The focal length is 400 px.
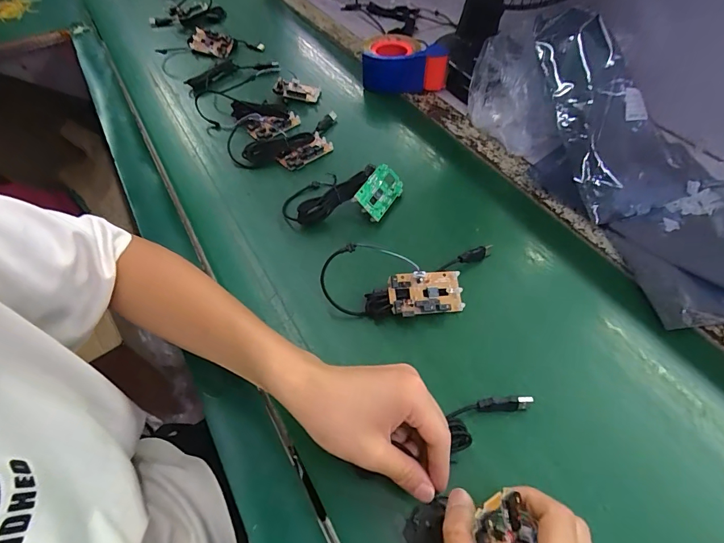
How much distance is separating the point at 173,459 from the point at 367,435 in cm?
29.6

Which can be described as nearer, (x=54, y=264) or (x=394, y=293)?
(x=54, y=264)

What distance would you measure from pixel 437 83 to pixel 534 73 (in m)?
0.176

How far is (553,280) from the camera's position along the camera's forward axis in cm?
44.5

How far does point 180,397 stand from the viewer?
1057 mm

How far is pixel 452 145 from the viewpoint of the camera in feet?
2.032

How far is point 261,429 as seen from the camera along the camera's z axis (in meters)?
0.354

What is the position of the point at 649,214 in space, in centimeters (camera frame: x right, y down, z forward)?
(37.7, -7.4, 52.1)

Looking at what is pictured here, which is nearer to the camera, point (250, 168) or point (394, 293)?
point (394, 293)

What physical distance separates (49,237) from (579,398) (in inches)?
18.55

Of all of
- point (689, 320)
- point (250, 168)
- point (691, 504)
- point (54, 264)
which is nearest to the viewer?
point (54, 264)

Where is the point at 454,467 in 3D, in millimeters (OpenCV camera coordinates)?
(79, 168, 340)

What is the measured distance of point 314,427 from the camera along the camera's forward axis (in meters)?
0.286

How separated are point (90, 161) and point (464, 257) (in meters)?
1.454

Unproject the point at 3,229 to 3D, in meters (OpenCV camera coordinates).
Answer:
(-0.246, -0.029, 0.270)

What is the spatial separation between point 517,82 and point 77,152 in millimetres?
1510

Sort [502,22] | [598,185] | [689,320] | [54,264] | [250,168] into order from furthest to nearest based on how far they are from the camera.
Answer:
[502,22], [250,168], [598,185], [689,320], [54,264]

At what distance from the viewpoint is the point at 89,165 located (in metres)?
1.393

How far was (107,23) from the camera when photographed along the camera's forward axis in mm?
1001

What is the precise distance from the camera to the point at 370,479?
0.331m

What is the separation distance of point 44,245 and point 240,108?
455mm

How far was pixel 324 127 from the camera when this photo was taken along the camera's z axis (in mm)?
661

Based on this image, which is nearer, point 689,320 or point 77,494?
point 77,494
